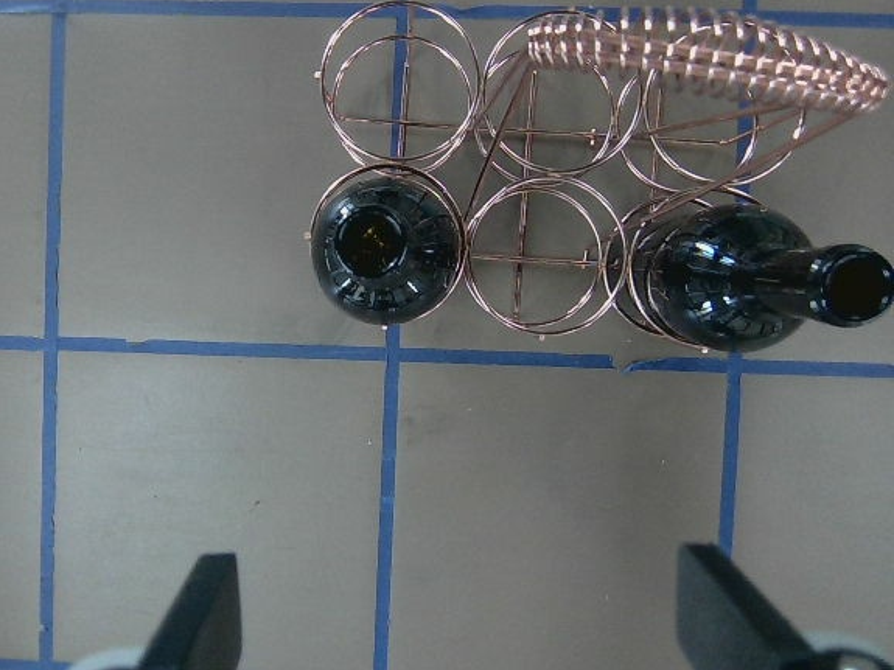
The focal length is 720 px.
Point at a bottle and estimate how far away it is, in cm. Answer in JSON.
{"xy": [726, 275], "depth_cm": 32.0}
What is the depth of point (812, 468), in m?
0.499
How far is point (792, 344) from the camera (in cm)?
49.6
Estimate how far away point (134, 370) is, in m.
0.513
